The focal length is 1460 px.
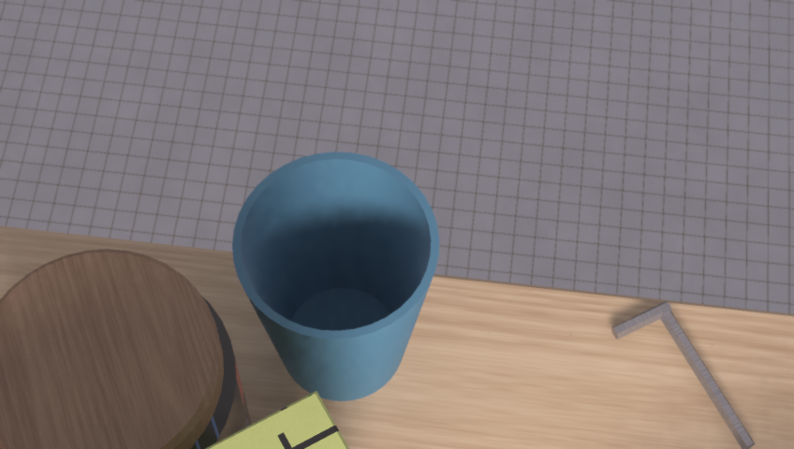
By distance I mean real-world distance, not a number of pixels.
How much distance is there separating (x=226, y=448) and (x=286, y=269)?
18.4 centimetres

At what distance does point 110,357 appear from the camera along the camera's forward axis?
451mm

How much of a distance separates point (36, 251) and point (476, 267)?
3.081ft

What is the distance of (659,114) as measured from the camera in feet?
5.271

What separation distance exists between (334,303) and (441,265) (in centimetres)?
92.6

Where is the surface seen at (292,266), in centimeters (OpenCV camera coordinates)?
(-4.1, 1.6, 57.3)

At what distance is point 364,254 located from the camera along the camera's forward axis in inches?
22.79

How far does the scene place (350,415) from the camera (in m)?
0.584

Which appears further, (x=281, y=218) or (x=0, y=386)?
(x=281, y=218)

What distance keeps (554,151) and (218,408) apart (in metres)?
1.154

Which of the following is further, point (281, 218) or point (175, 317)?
point (281, 218)

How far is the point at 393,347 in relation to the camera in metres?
0.536

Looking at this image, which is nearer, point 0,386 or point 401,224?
point 0,386

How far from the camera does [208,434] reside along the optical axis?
0.459 metres

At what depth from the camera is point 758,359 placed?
596 millimetres

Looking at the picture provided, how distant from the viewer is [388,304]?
23.47 inches

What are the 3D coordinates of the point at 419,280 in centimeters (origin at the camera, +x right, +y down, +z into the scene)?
(0.8, 2.0, 53.8)
